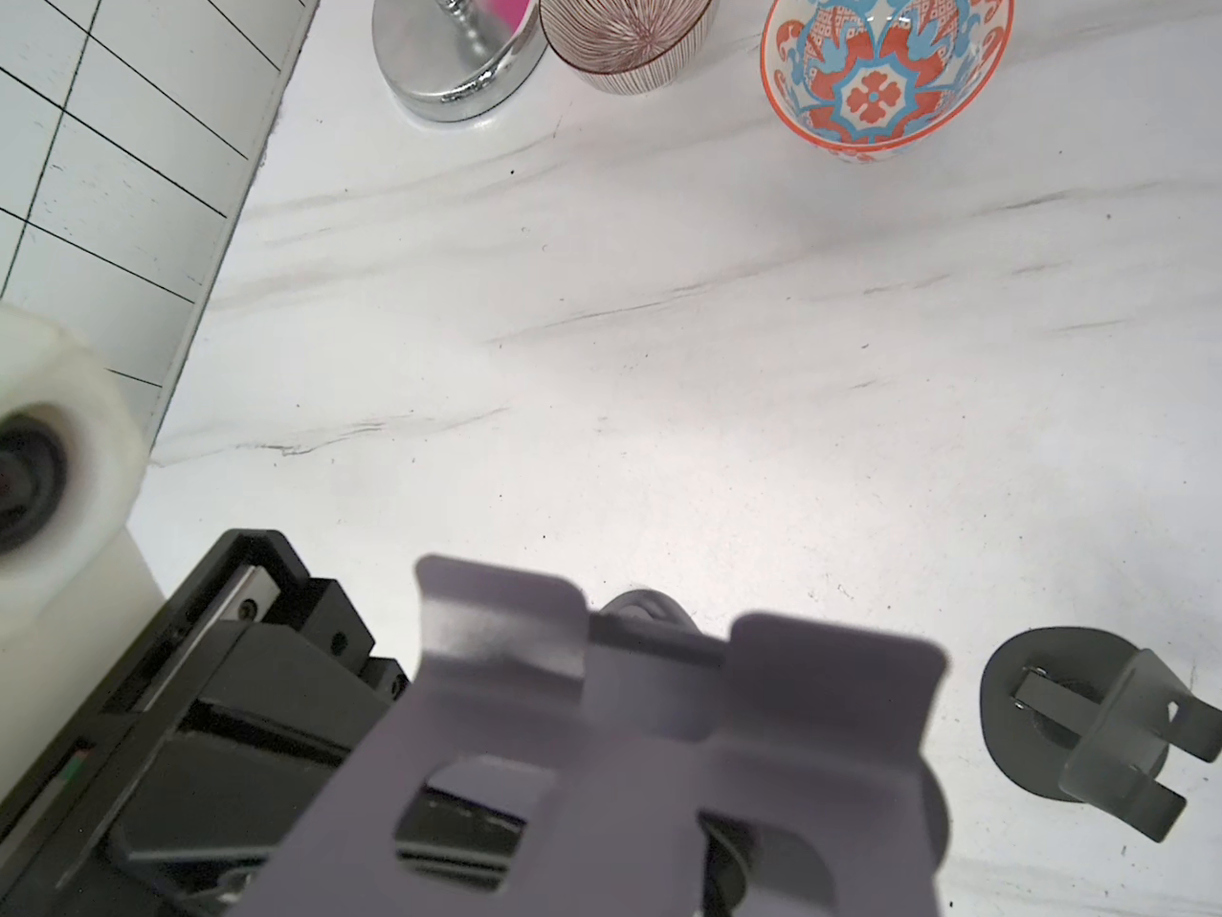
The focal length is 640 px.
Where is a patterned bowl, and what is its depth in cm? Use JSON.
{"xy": [880, 49], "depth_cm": 38.0}
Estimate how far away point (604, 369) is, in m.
0.430
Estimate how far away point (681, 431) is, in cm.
41.0
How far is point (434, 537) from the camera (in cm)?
45.8
